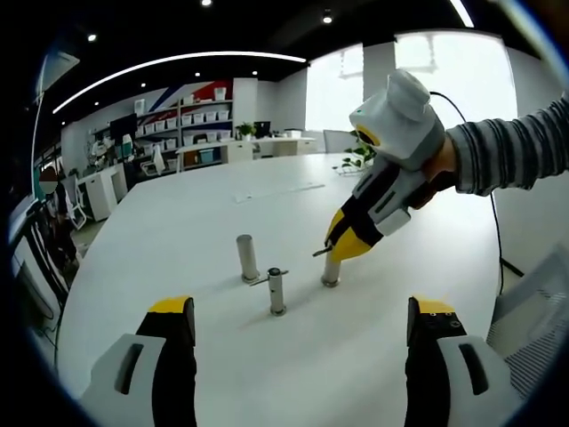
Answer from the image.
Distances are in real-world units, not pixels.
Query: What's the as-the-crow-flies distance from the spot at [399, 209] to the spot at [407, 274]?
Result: 6 inches
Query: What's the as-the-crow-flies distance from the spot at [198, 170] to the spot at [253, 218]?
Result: 27 inches
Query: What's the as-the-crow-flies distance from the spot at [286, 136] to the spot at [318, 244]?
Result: 149 inches
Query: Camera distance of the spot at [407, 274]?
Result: 9 inches
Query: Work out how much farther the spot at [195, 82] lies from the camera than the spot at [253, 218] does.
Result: 135 inches
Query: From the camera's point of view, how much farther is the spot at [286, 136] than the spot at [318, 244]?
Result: 132 inches
